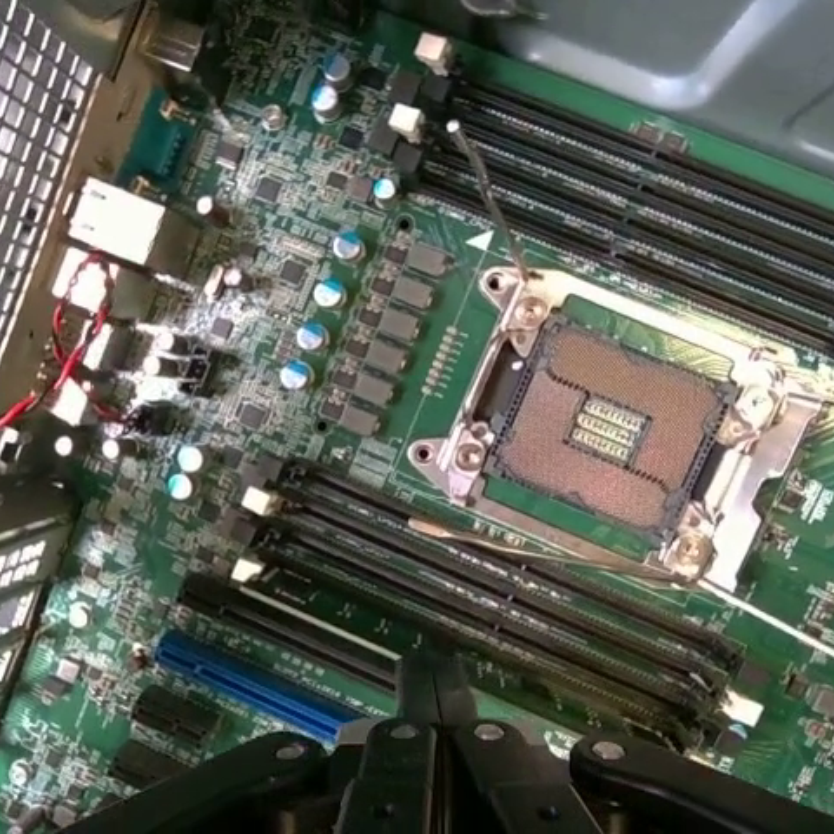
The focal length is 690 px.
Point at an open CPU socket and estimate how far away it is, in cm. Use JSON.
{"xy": [615, 417], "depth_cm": 20.3}
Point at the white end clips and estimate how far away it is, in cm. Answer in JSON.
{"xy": [259, 503], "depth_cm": 19.7}
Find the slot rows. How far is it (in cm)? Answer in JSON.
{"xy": [503, 593], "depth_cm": 20.7}
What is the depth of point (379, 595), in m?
0.214
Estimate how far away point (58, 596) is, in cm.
22.5
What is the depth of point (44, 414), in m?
0.210
